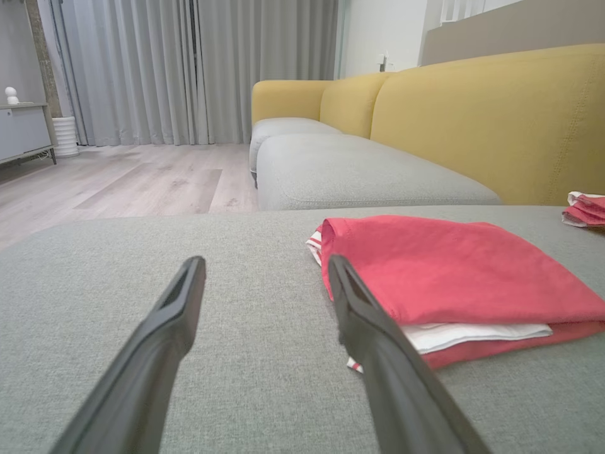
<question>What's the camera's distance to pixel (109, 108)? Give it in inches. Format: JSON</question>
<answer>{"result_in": 127.9}</answer>
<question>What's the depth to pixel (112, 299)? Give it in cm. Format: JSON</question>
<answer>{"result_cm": 25.5}</answer>
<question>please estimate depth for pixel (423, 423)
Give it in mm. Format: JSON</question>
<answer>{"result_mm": 55}</answer>
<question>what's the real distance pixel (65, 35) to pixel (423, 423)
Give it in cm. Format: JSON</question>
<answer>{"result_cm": 431.1}</answer>
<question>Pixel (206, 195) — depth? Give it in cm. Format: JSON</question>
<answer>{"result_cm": 175.0}</answer>
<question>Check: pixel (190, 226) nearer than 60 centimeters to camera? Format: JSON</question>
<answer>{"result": true}</answer>
